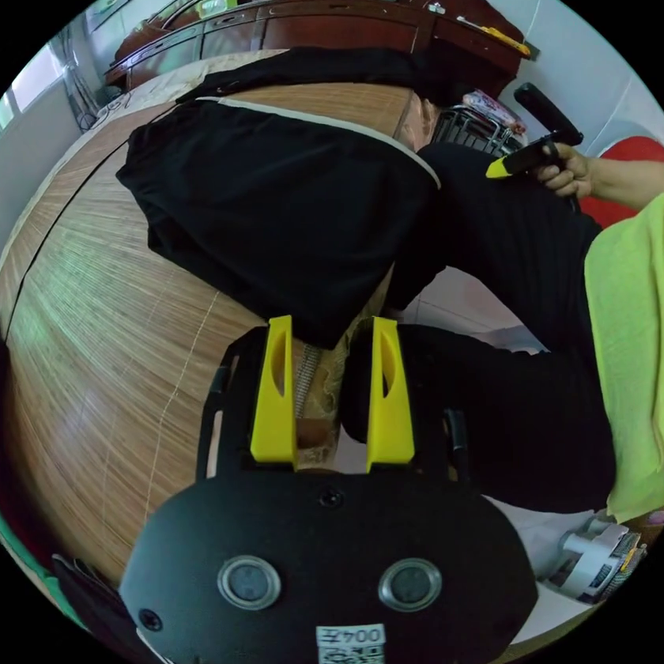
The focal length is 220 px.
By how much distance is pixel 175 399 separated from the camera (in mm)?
185

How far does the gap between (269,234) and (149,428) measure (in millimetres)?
240

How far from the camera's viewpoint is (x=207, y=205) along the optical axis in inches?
8.26

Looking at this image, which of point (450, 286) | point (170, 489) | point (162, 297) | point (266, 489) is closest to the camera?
point (266, 489)

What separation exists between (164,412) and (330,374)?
0.584 ft

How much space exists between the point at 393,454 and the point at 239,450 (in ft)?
0.160

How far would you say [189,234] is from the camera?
20.5cm

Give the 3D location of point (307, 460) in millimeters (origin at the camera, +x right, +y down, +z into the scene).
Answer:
(-24, 127, 199)

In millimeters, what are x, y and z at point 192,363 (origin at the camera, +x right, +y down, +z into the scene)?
(-139, 32, 196)

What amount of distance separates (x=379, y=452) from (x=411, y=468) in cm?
1.2

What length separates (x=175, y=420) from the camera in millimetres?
180

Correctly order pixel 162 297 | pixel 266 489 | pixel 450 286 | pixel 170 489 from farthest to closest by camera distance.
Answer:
1. pixel 450 286
2. pixel 162 297
3. pixel 170 489
4. pixel 266 489

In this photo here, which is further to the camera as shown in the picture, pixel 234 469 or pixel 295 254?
pixel 295 254

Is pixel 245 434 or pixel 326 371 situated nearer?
pixel 245 434

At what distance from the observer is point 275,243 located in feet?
0.662

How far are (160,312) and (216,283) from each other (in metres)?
0.083

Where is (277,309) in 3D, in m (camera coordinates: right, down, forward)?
(-0.049, -0.020, 0.197)

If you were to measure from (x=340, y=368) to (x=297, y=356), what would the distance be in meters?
0.047

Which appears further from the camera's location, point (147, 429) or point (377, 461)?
point (147, 429)

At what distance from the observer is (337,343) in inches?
7.90

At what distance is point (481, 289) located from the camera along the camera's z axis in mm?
1000

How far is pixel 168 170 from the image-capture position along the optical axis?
0.762 ft

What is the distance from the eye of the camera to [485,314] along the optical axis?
38.38 inches
